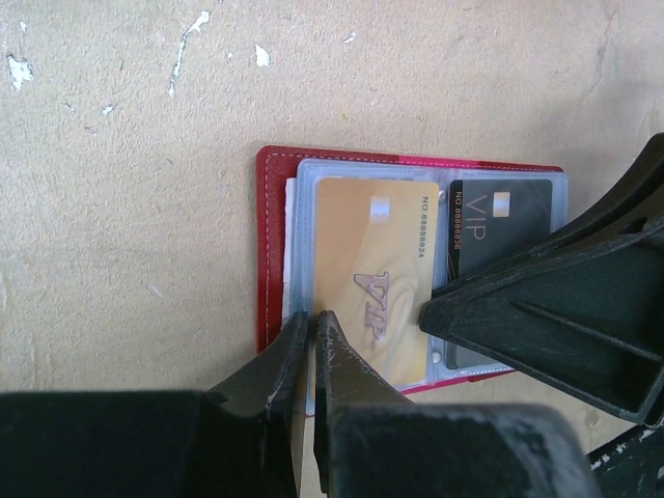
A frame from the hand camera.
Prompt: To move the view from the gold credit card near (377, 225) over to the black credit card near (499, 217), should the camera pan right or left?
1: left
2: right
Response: 2

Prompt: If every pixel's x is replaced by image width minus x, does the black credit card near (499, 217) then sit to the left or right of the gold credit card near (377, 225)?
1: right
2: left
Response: 2

